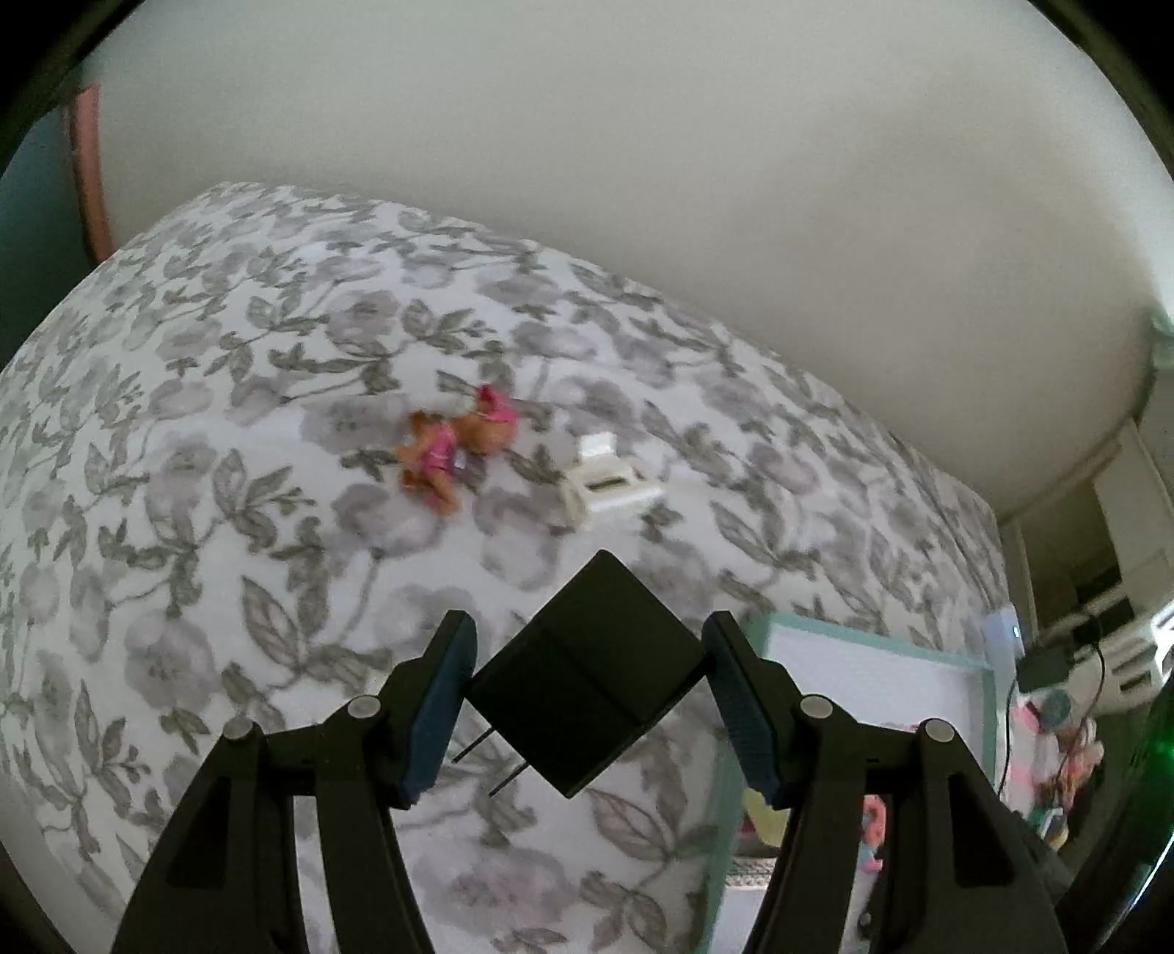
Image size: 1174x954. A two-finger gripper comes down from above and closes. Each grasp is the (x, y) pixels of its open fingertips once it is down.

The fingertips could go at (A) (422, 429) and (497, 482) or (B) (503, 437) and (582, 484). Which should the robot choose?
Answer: A

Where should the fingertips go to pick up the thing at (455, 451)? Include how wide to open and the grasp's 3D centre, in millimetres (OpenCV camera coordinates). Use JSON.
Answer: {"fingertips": [[382, 454], [525, 436]], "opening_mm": 89, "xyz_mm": [-78, -36, 261]}

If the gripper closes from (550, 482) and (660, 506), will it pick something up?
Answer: Yes

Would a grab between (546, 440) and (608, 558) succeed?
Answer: Yes

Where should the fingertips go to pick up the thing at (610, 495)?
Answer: [[553, 461], [663, 523]]

